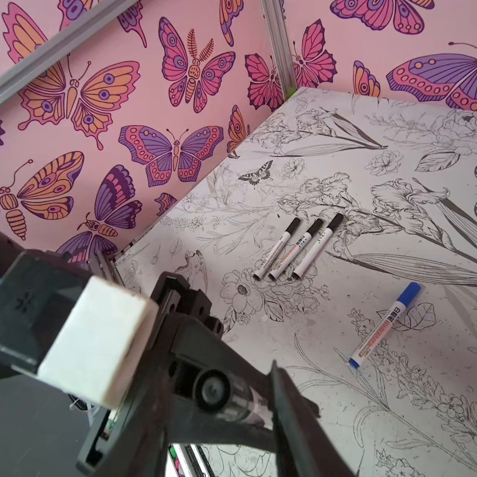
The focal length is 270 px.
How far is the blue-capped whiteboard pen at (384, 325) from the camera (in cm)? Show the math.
Actual size ≈ 13.7 cm
Endpoints: (352, 365), (418, 284)
Size in the image = sqrt((418 - 352)^2 + (365 - 284)^2) = 104 px
Depth = focal length * actual size / size in the image = 270 * 13.7 / 104 = 35.6 cm
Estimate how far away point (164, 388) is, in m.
0.084
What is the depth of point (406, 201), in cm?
44.7
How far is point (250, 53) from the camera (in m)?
0.724
